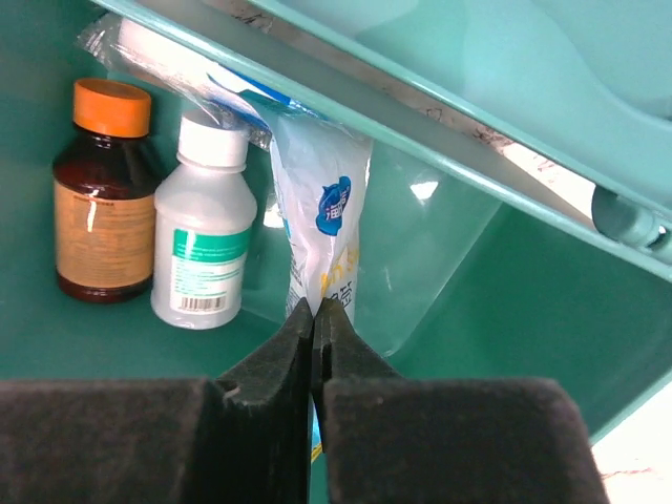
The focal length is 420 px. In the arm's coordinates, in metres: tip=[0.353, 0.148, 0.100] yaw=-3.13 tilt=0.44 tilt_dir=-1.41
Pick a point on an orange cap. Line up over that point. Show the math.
Orange cap: at (110, 107)
Going straight down, the gripper lands at: (333, 222)
Offset right in the image ≈ -0.089 m
Offset up in the image ≈ 0.062 m
Image right, in the arm's axes = (cos(yaw), sin(yaw)) = (cos(-3.13), sin(-3.13)) = (-1.000, -0.012)
Image up, in the arm's axes = (-sin(yaw), cos(yaw)) = (0.012, -1.000)
Move = offset right · image right + offset up · image up = -0.089 · (-1.000, -0.012) + 0.062 · (0.012, -1.000) = (0.090, -0.061) m
New position = tip + move = (0.353, 0.148) + (0.090, -0.061) = (0.443, 0.087) m
Distance to move = √(0.090² + (-0.061)²) = 0.109 m
Lined up before the move (within 0.02 m)? 0.109 ≥ 0.02, so no
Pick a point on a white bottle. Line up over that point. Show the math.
White bottle: at (206, 205)
Going straight down, the gripper lands at: (333, 222)
Offset right in the image ≈ -0.052 m
Offset up in the image ≈ 0.024 m
Image right, in the arm's axes = (cos(yaw), sin(yaw)) = (cos(-3.13), sin(-3.13)) = (-1.000, -0.012)
Image up, in the arm's axes = (-sin(yaw), cos(yaw)) = (0.012, -1.000)
Move = offset right · image right + offset up · image up = -0.052 · (-1.000, -0.012) + 0.024 · (0.012, -1.000) = (0.052, -0.023) m
New position = tip + move = (0.353, 0.148) + (0.052, -0.023) = (0.405, 0.125) m
Distance to move = √(0.052² + (-0.023)²) = 0.057 m
Lined up before the move (within 0.02 m)? 0.057 ≥ 0.02, so no
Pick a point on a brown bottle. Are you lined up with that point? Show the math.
Brown bottle: at (106, 183)
Going straight down, the gripper lands at: (333, 222)
Offset right in the image ≈ -0.097 m
Offset up in the image ≈ 0.032 m
Image right, in the arm's axes = (cos(yaw), sin(yaw)) = (cos(-3.13), sin(-3.13)) = (-1.000, -0.012)
Image up, in the arm's axes = (-sin(yaw), cos(yaw)) = (0.012, -1.000)
Move = offset right · image right + offset up · image up = -0.097 · (-1.000, -0.012) + 0.032 · (0.012, -1.000) = (0.097, -0.031) m
New position = tip + move = (0.353, 0.148) + (0.097, -0.031) = (0.450, 0.117) m
Distance to move = √(0.097² + (-0.031)²) = 0.102 m
Lined up (within 0.02 m)? 0.102 ≥ 0.02, so no
